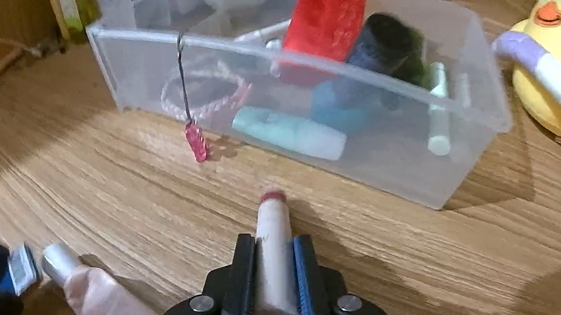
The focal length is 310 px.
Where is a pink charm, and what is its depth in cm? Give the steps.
Position in the image: (194, 134)
Edges: (189, 123), (205, 160)
Apparent size = √((205 - 189)² + (160 - 123)²) = 40 px
Actual size ≈ 2.6 cm
Distance = focal length · actual size / apparent size = 310 · 2.6 / 40 = 20.1 cm
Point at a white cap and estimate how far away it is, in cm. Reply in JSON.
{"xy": [61, 260], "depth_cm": 12.8}
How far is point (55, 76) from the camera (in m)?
0.291
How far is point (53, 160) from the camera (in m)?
0.200
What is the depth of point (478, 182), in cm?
17.2
